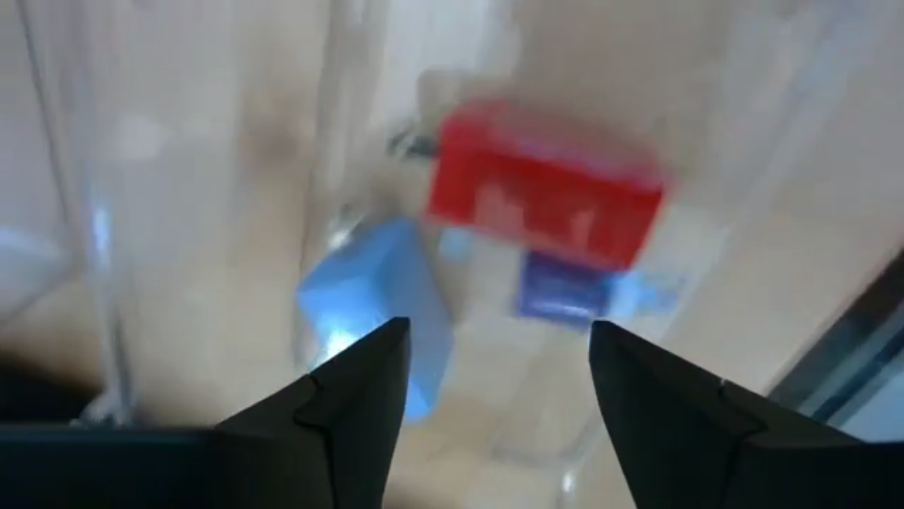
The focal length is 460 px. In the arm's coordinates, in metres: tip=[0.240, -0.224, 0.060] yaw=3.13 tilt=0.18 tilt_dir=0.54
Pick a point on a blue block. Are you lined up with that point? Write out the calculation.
Blue block: at (369, 284)
Where the gripper would land: (512, 232)
Error right in the image ≈ -0.039 m
Error up in the image ≈ 0.001 m
Image right, in the arm's axes = (cos(yaw), sin(yaw)) = (cos(3.13), sin(3.13)) = (-1.000, 0.012)
Image up, in the arm's axes = (-sin(yaw), cos(yaw)) = (-0.012, -1.000)
Move = error right · image right + error up · image up = -0.039 · (-1.000, 0.012) + 0.001 · (-0.012, -1.000) = (0.039, -0.001) m
Target = tip + move = (0.240, -0.224) + (0.039, -0.001) = (0.279, -0.225) m
Distance to move = √(0.039² + (-0.001)²) = 0.039 m
Lined up (within 0.02 m)? 0.039 ≥ 0.02, so no
